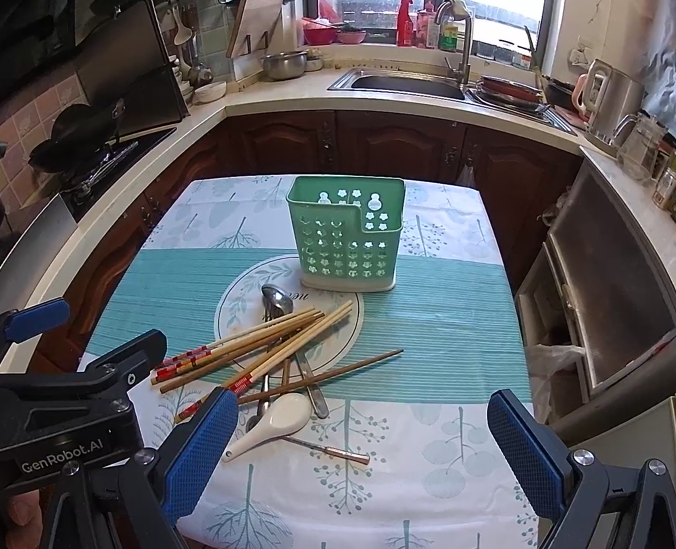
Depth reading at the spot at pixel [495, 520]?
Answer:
22.2 centimetres.
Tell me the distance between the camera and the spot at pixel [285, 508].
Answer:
25.7 centimetres.
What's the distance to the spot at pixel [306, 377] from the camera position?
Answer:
36.0 centimetres.
